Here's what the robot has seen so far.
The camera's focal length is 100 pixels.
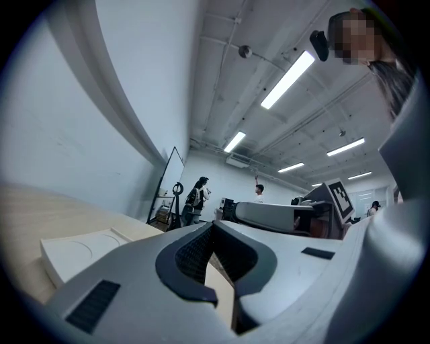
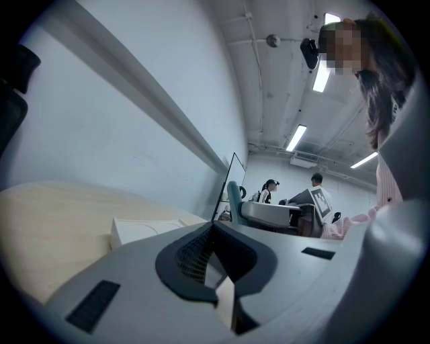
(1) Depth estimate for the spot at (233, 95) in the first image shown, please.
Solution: 2.00 meters
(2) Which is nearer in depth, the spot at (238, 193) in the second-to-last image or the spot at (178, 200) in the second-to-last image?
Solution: the spot at (178, 200) in the second-to-last image
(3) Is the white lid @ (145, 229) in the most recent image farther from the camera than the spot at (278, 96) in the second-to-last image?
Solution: no
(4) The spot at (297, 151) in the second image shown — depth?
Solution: 2.86 meters
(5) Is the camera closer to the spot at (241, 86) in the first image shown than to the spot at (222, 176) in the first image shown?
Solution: yes
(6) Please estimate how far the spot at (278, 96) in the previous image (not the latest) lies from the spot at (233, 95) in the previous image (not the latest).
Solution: 1.03 meters
